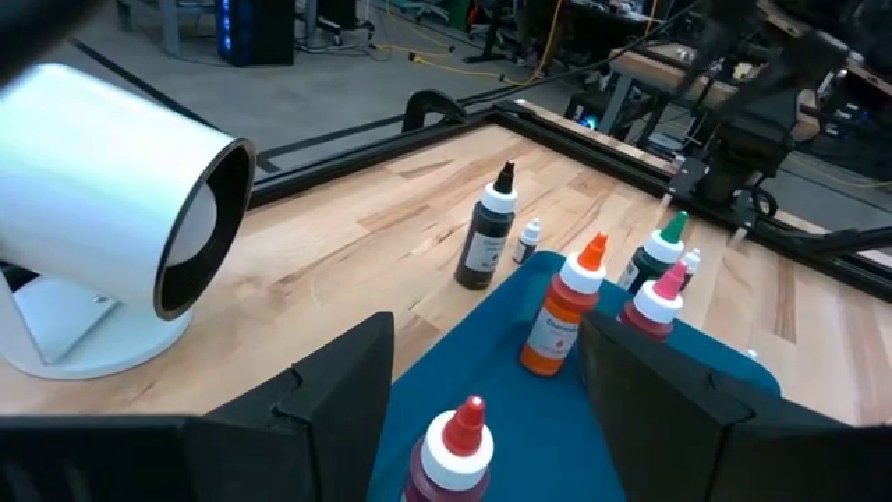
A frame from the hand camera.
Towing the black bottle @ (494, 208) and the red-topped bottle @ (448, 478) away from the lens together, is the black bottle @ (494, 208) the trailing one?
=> no
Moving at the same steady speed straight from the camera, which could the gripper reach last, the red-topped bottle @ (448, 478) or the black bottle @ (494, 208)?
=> the black bottle
